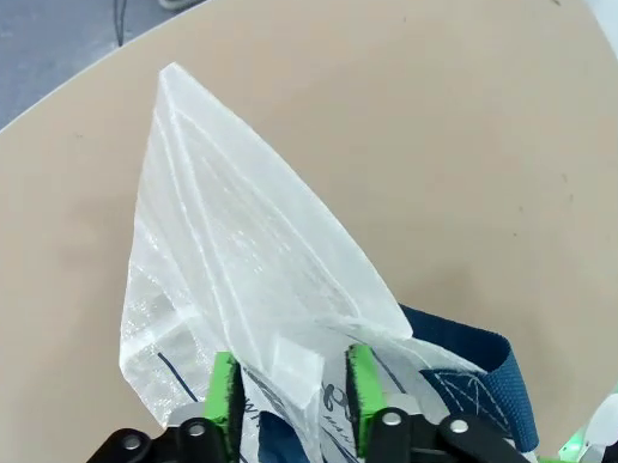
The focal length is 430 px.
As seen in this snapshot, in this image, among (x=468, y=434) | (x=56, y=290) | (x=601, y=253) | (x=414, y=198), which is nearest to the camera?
(x=468, y=434)

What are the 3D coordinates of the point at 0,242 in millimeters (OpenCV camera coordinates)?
(-240, 5, 278)

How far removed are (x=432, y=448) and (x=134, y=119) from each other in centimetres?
30.1

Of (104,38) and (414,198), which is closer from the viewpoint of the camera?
(414,198)

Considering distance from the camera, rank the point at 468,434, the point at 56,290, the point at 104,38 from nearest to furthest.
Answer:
1. the point at 468,434
2. the point at 56,290
3. the point at 104,38

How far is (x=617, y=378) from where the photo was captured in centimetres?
43.9

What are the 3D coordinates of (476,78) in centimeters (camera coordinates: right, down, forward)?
(16.0, -14.9, 38.0)

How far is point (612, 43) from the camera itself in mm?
929

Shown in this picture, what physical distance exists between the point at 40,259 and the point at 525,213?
1.417 feet

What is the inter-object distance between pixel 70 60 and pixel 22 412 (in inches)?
45.02

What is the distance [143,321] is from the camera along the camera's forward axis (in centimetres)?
29.8

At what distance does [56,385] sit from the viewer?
0.287 m

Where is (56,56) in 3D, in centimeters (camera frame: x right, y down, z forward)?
(-74.8, -53.2, 107.4)

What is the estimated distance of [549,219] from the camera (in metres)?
0.401

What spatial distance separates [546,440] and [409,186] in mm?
339

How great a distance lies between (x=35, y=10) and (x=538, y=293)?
1.488 metres

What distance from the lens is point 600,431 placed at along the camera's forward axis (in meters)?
0.584

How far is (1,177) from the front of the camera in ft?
0.915

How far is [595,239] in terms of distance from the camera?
42.1 cm

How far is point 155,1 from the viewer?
115.3cm

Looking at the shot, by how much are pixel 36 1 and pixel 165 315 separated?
133.5 cm

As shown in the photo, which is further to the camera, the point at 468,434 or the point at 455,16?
the point at 455,16

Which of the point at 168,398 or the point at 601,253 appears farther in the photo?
the point at 601,253
